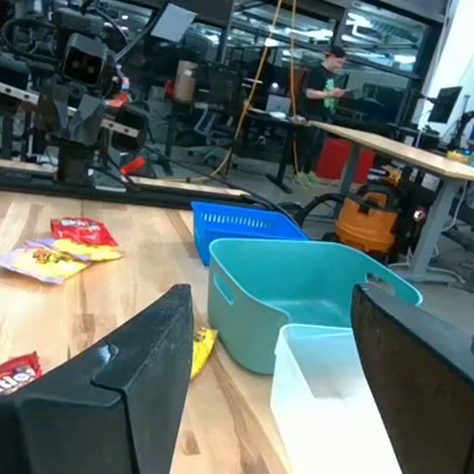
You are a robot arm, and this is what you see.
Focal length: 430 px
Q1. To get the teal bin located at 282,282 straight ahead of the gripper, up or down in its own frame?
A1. down

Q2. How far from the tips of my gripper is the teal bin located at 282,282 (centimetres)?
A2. 40.2

